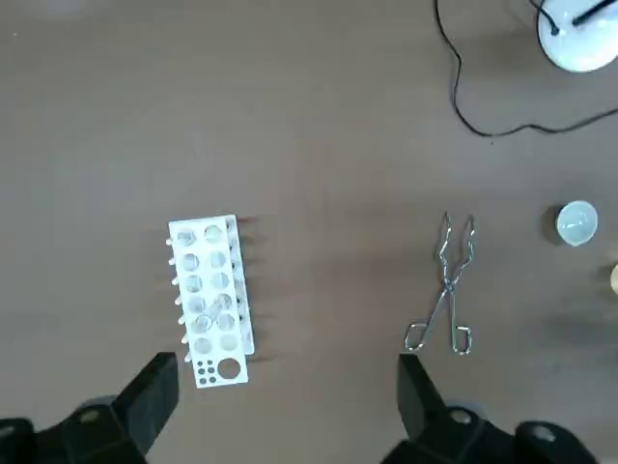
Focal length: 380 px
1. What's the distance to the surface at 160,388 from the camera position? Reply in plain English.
About 4.9 inches.
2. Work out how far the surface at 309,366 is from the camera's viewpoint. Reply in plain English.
23.9 inches from the camera.
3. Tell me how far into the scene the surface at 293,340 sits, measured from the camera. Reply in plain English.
It's 23.6 inches away.
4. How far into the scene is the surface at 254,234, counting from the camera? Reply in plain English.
That's 22.6 inches.
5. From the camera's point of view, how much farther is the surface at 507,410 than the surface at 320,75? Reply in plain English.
It's 3.3 inches farther away.
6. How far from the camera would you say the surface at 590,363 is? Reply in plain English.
Looks like 24.9 inches.
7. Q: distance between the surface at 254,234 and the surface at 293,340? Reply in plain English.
7.1 inches or so.
